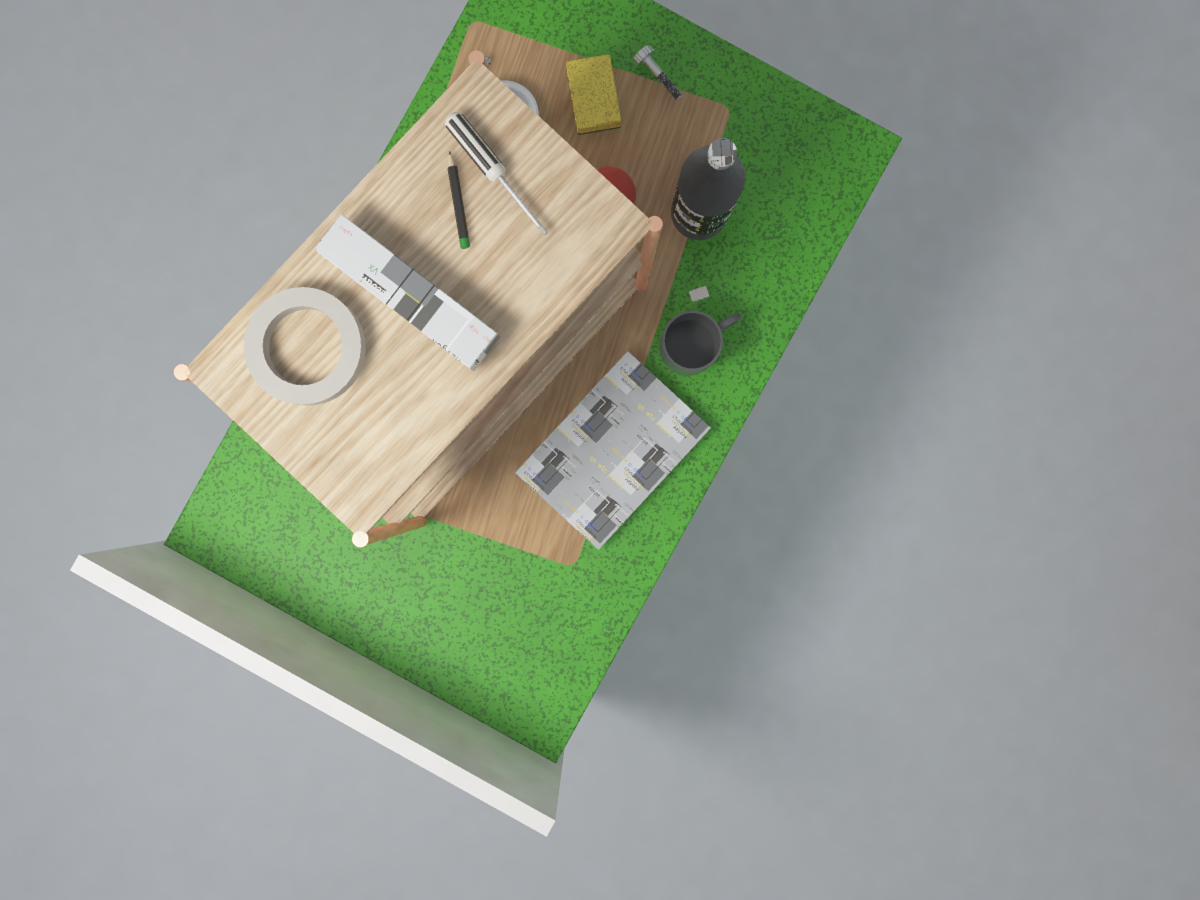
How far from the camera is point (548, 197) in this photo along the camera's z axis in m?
1.194

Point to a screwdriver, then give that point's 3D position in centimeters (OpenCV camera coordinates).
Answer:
(483, 157), at (-11.2, -28.2, 117.5)

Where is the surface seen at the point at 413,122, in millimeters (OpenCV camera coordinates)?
(-245, -431, 1605)

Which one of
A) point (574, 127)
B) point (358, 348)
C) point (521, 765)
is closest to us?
point (358, 348)

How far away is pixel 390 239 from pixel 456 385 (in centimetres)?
15.7

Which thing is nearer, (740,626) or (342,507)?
(342,507)

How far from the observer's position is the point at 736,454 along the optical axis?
226.9 cm

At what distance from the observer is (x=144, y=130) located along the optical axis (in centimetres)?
227.9

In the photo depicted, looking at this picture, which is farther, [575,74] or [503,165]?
[575,74]

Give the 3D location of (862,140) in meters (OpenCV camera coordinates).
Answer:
(0.345, -0.407, 1.604)

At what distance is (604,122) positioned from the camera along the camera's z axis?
1.572 m

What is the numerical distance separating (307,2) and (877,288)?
1.192 meters

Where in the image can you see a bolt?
(656, 70)

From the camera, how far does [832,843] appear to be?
225.8 centimetres

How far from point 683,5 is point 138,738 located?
66.95 inches

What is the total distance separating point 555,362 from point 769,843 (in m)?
1.140

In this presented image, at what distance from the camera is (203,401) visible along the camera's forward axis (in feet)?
7.452

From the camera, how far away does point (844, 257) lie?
227.5 centimetres

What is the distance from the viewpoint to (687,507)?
5.238 feet
